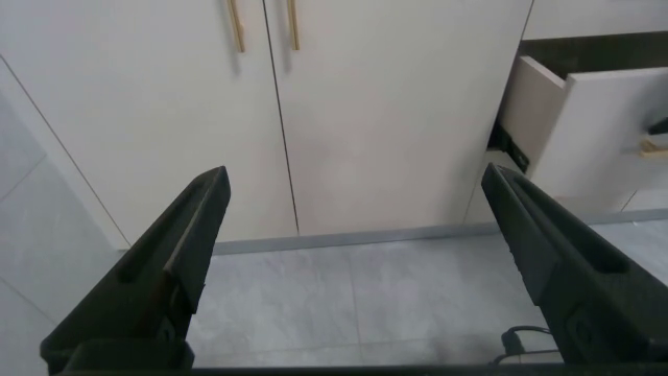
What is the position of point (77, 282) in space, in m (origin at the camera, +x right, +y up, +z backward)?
(-0.528, -0.191, -0.685)

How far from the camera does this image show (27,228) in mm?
576

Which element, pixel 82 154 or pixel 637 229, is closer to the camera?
pixel 82 154

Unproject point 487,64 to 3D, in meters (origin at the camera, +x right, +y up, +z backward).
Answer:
(0.272, 0.223, -0.598)

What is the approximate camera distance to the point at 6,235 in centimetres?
53.7

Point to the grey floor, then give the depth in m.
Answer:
[355, 303], 0.857 m

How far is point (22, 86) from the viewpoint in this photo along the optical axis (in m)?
0.546

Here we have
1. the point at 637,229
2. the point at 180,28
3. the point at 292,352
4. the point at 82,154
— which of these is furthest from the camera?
the point at 637,229

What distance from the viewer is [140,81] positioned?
56.1 cm

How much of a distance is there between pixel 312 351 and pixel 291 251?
0.290 metres

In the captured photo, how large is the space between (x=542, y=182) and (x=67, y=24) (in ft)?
2.692

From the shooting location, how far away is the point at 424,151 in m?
0.719

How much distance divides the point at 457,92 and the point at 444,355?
1.866 ft

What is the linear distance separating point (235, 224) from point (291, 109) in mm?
335

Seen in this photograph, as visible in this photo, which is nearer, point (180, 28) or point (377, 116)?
point (180, 28)

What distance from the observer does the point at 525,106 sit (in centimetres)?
61.4

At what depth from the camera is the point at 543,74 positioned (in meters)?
0.561

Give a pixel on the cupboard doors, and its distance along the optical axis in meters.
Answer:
[397, 104], 0.638 meters

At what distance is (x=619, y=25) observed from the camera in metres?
0.574
